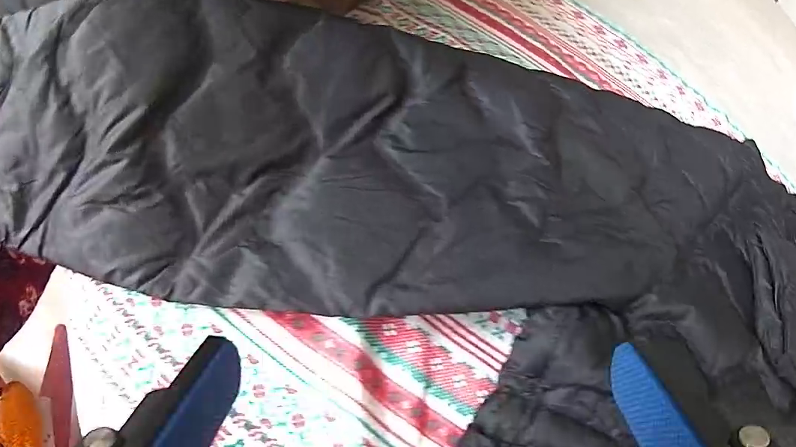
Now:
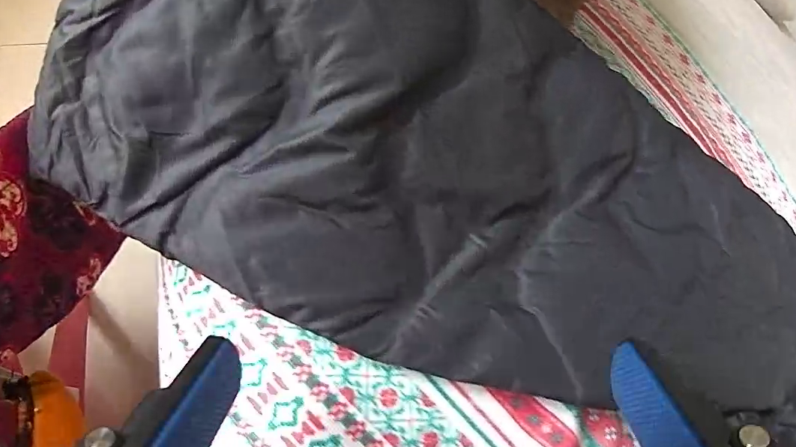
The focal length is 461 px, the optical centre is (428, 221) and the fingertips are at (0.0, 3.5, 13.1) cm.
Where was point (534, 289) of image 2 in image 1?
[289, 226]
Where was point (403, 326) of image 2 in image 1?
[182, 272]
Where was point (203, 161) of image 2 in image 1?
[50, 193]
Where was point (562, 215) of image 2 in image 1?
[320, 161]
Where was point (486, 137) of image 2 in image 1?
[228, 120]
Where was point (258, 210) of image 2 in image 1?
[81, 214]
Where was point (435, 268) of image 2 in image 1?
[205, 225]
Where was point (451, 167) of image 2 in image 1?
[202, 150]
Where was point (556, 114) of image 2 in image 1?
[298, 83]
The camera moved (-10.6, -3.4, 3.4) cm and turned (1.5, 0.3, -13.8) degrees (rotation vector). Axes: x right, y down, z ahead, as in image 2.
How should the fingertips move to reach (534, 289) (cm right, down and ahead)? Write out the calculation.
In image 1: (289, 226)
Lens distortion: small
Corrected for the turn = (289, 226) rotated by (-1.5, -0.3, 13.8) degrees = (288, 204)
Disparity in x = 288 − 534 = -246 px
Pixels from centre = 288 − 428 = -140 px
Depth = (focal length × move right − pixels from centre × move ahead) ÷ disparity = (461 × (-10.6) − (-140) × 3.4) ÷ (-246) = (-4886.6 − (-476)) ÷ (-246) = -4410.6 ÷ (-246) = 17.9 cm
Right of the camera = (x − centre x) × depth ÷ focal length = (534 − 428) × 17.9 ÷ 461 = 4.1 cm
Down from the camera = (y − centre y) × depth ÷ focal length = (289 − 221) × 17.9 ÷ 461 = 2.6 cm
From the fingertips = (right, down, depth) − fingertips = (4.1, 2.6, 17.9) − (0.0, 3.5, 13.1) = (4.1, -0.9, 4.8) cm
Would the fingertips close on that exact spot? no
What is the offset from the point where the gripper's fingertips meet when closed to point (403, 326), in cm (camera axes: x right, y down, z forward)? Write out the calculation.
In image 1: (182, 272)
Lens distortion: too large to triangulate
Depth by eye ≈ 15.2 cm
Right of the camera = (x − centre x) × depth ÷ focal length = (403 − 428) × 15.2 ÷ 461 = -0.8 cm
Down from the camera = (y − centre y) × depth ÷ focal length = (326 − 221) × 15.2 ÷ 461 = 3.5 cm
From the fingertips = (right, down, depth) − fingertips = (-0.8, 3.5, 15.2) − (0.0, 3.5, 13.1) = (-0.8, 0.0, 2.1) cm
Would the fingertips close on that exact spot? no
